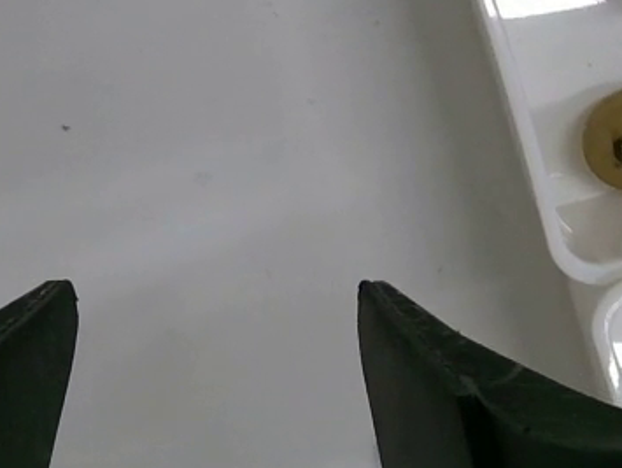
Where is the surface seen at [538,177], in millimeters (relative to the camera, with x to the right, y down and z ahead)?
(68, -17, 213)

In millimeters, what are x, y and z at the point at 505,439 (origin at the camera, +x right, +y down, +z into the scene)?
(19, 20, 70)

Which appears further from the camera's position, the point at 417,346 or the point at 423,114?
the point at 423,114

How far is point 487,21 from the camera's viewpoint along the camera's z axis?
0.692 feet

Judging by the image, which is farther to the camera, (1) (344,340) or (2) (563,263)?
(1) (344,340)

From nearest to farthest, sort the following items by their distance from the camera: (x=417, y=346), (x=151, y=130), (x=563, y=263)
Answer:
(x=417, y=346) < (x=563, y=263) < (x=151, y=130)

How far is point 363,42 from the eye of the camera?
0.301 meters

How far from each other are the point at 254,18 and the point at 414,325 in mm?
224

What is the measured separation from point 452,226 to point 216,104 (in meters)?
0.119

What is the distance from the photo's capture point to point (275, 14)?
0.303m

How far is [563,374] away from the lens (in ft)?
1.022

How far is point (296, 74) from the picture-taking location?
306mm

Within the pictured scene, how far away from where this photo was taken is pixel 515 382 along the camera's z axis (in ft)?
0.298

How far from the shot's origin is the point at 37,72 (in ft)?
1.043

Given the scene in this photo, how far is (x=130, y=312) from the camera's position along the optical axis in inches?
13.01

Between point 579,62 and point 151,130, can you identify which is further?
point 151,130

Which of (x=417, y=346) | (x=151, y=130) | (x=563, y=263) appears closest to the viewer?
(x=417, y=346)

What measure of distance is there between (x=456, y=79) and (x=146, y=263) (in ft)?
0.540

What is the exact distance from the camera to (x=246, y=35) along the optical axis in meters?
0.305

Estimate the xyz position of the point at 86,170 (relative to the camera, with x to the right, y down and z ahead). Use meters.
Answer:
(-0.109, -0.031, 0.323)

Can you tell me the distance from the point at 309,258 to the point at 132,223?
0.087 m

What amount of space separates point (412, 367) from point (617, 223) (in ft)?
0.708

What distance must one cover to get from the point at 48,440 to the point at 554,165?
23.4 cm
